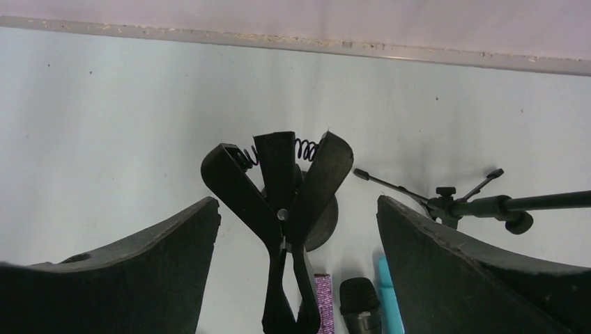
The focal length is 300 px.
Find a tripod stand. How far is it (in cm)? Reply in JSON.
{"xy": [503, 208], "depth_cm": 24.8}
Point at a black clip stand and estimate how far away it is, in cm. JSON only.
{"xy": [279, 216], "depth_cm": 10.5}
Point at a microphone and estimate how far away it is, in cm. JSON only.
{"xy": [359, 302], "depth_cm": 34.5}
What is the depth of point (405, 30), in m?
0.43
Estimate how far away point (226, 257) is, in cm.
39.9
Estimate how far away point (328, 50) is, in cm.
45.9
